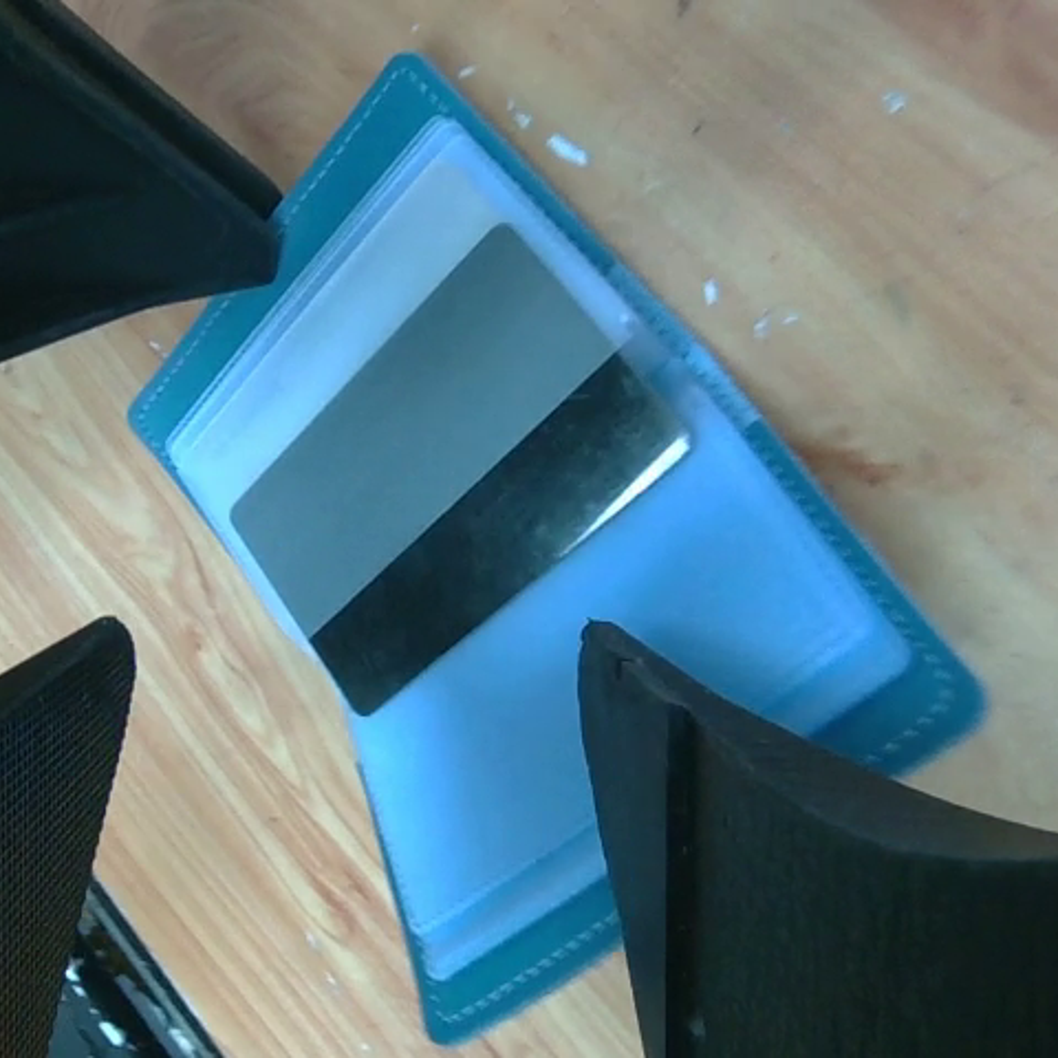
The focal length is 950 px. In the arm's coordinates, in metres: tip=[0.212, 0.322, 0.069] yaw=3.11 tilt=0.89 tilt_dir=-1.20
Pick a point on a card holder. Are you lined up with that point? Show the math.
Card holder: at (728, 567)
Spot straight below the gripper: (438, 616)
Offset right in the image ≈ 0.052 m
Offset up in the image ≈ 0.012 m
Image right, in the arm's axes = (cos(yaw), sin(yaw)) = (cos(3.11), sin(3.11)) = (-1.000, 0.032)
Image up, in the arm's axes = (-sin(yaw), cos(yaw)) = (-0.032, -1.000)
Move = offset right × image right + offset up × image up = 0.052 × (-1.000, 0.032) + 0.012 × (-0.032, -1.000) = (-0.052, -0.010) m
Target = tip + move = (0.212, 0.322) + (-0.052, -0.010) = (0.160, 0.312) m
Length of the move = √((-0.052)² + (-0.010)²) = 0.053 m
Lined up (within 0.02 m)? 0.053 ≥ 0.02, so no
